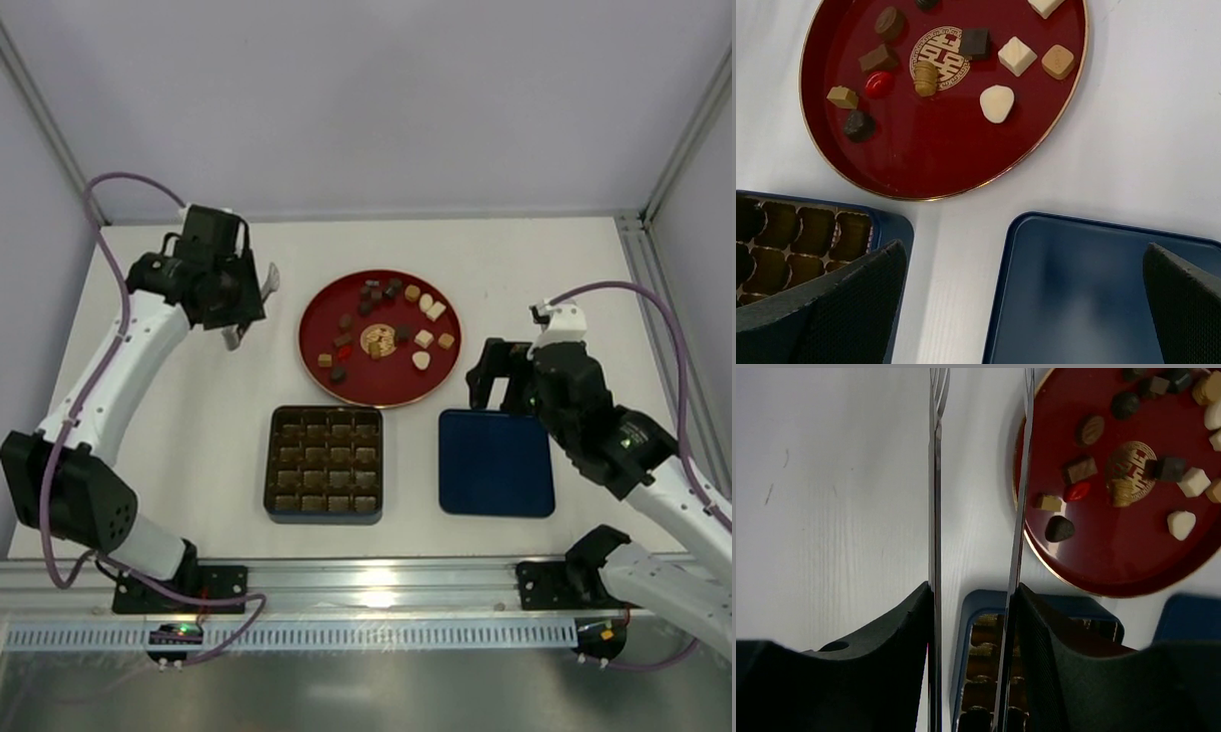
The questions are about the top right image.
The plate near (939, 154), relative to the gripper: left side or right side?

Left.

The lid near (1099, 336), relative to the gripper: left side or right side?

Right.

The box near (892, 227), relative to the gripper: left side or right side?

Left.

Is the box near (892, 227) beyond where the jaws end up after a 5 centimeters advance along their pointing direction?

Yes.

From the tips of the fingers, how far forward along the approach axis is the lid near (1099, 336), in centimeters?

4.1 centimeters.

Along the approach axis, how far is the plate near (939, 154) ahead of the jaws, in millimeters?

198 millimeters.

